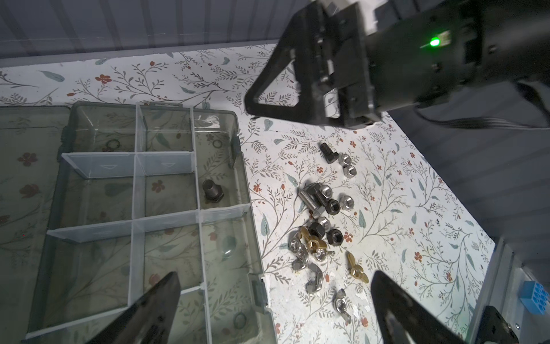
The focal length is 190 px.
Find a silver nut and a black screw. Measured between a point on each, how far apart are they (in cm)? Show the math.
Silver nut: pixel (350, 172), depth ~ 40.8 cm
Black screw: pixel (331, 155), depth ~ 38.7 cm
Difference across the image ~ 5.6 cm
Depth difference = 40.8 - 38.7 = 2.1 cm
Total distance = sqrt(difference across the image**2 + depth difference**2) = sqrt(5.6**2 + 2.1**2) = 6.0 cm
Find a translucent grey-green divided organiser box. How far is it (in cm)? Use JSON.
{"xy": [136, 226], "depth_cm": 20.5}
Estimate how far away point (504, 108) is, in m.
0.418
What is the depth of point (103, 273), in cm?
21.4
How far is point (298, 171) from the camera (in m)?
0.367
